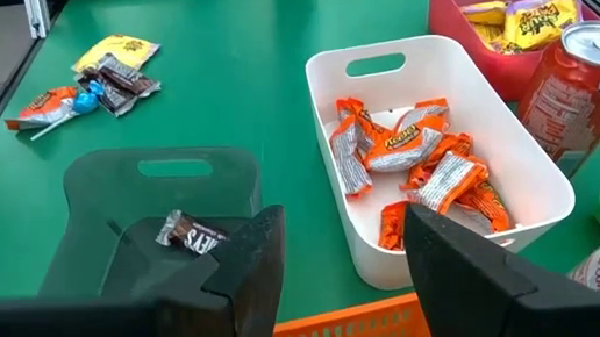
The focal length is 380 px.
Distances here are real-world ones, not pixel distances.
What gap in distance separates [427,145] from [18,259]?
1.145ft

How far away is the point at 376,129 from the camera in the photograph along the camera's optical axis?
344 mm

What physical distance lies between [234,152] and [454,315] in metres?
0.20

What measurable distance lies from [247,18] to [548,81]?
39.6 centimetres

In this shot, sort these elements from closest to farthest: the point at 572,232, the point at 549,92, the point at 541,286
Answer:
the point at 541,286 < the point at 549,92 < the point at 572,232

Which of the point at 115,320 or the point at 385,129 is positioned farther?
the point at 385,129

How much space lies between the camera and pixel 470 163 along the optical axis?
29.0cm

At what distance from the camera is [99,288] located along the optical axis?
0.29 meters

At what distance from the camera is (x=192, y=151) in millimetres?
270

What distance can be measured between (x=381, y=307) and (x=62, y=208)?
0.974ft

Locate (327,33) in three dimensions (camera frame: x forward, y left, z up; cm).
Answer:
(49.2, -3.6, 17.8)

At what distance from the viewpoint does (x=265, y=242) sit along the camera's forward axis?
0.08 meters

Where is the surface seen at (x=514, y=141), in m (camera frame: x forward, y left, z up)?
(0.269, -0.155, 0.020)

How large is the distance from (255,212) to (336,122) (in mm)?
164

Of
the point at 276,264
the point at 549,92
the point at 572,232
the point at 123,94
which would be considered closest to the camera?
the point at 276,264

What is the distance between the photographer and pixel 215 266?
0.230ft

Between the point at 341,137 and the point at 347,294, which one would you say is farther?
the point at 341,137

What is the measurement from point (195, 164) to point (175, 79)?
0.667ft

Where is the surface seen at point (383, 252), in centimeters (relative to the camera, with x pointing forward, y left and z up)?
(21.3, -4.7, -4.7)

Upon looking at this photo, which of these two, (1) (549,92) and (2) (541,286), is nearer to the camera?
(2) (541,286)

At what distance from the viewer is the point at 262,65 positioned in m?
0.46

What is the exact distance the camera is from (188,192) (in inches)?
11.83

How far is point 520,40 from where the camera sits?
396 mm
